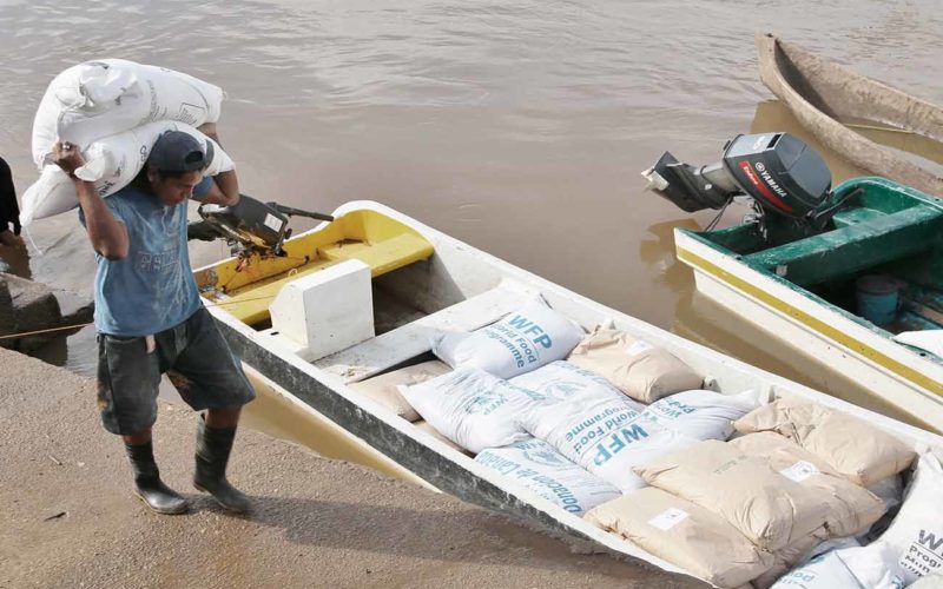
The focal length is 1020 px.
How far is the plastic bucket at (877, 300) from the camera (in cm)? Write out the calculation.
Edges: (881, 274), (881, 327)
Actual size ≈ 34.4 cm
Apparent size = 327 - 274 = 53 px
Depth = focal length * actual size / apparent size = 1020 * 34.4 / 53 = 662.0 cm
